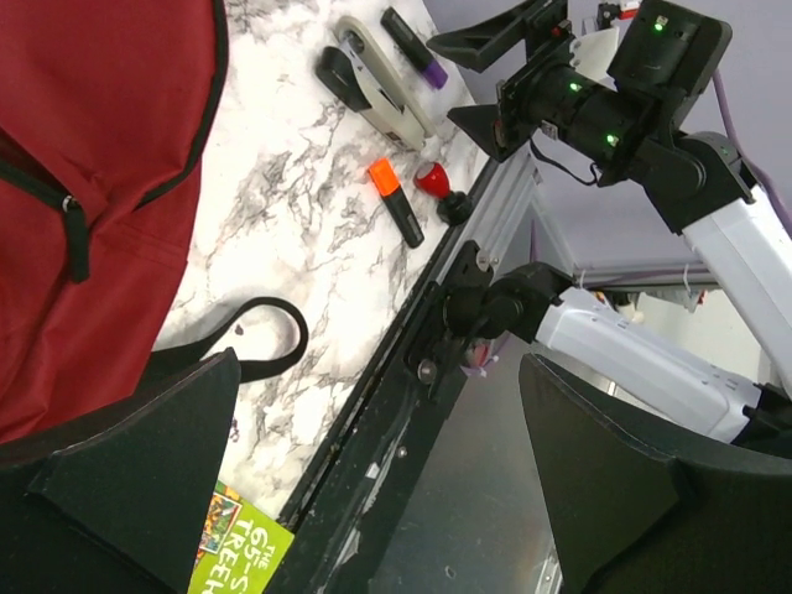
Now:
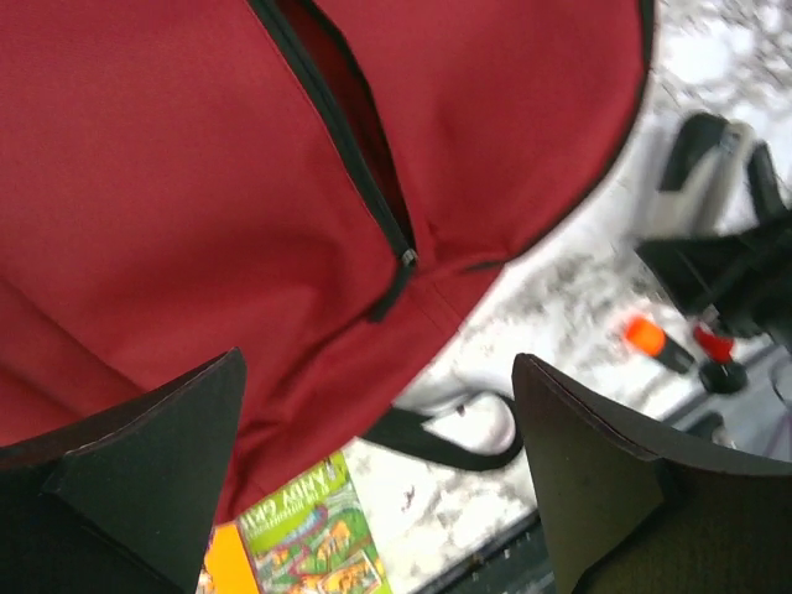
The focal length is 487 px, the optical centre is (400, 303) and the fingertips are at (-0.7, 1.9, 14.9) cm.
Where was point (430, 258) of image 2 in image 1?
[98, 200]
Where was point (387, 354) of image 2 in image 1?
[123, 307]
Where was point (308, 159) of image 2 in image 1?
out of view
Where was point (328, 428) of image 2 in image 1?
[94, 397]
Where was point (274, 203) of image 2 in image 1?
out of view
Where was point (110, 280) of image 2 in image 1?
out of view
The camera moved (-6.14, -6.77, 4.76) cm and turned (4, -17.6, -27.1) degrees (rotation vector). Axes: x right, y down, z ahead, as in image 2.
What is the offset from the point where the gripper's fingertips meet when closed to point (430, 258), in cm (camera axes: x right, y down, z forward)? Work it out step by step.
In image 1: (98, 200)
Lens distortion: small
Corrected for the turn = (98, 200) rotated by (-4, 17.6, 27.1) degrees = (335, 165)
Disparity in x = 335 - 430 = -95 px
Pixels from centre = 335 - 400 = -65 px
Depth = (focal length × move right - pixels from centre × move ahead) / disparity = (487 × (-6.14) - (-65) × 4.76) / (-95) = (-2990.18 - (-309.4)) / (-95) = -2680.78 / (-95) = 28.2 cm
Right of the camera = (x - centre x) × depth / focal length = (430 - 400) × 28.2 / 487 = 1.7 cm
Down from the camera = (y - centre y) × depth / focal length = (258 - 303) × 28.2 / 487 = -2.6 cm
From the fingertips = (right, down, depth) - fingertips = (1.7, -2.6, 28.2) - (-0.7, 1.9, 14.9) = (2.4, -4.5, 13.3) cm
Between the fingers? no
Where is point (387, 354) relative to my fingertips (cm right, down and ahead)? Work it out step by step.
In image 1: (123, 307)
Lens distortion: small
Corrected for the turn = (123, 307) rotated by (-4, 17.6, 27.1) degrees = (309, 258)
Disparity in y = 258 - 354 = -96 px
Pixels from centre = 258 - 303 = -45 px
Depth = (focal length × move down - pixels from centre × move ahead) / disparity = (487 × (-6.77) - (-45) × 4.76) / (-96) = (-3296.99 - (-214.2)) / (-96) = -3082.79 / (-96) = 32.1 cm
Right of the camera = (x - centre x) × depth / focal length = (387 - 400) × 32.1 / 487 = -0.9 cm
Down from the camera = (y - centre y) × depth / focal length = (354 - 303) × 32.1 / 487 = 3.4 cm
From the fingertips = (right, down, depth) - fingertips = (-0.9, 3.4, 32.1) - (-0.7, 1.9, 14.9) = (-0.2, 1.5, 17.2) cm
Between the fingers? no
